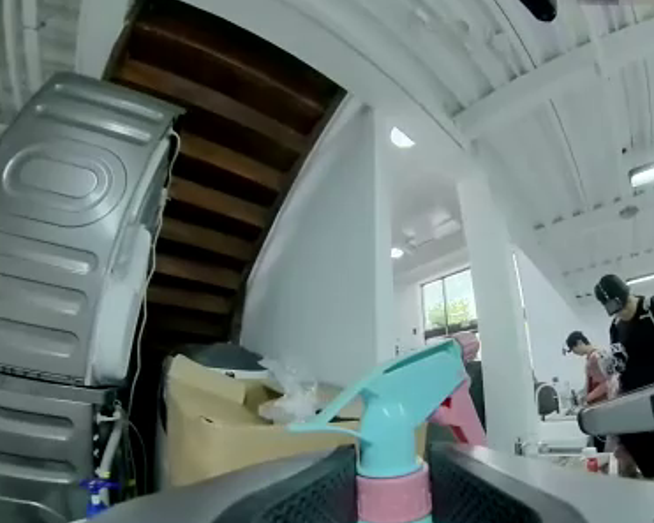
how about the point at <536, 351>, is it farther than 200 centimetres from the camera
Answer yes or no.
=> Yes.
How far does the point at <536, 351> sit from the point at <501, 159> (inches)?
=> 174.0 inches.
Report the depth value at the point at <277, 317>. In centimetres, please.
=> 173.0 centimetres.
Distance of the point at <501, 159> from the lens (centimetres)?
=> 198.5 centimetres.
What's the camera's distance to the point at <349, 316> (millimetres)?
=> 1076 millimetres.
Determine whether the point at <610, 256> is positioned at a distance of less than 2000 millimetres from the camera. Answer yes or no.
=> No.
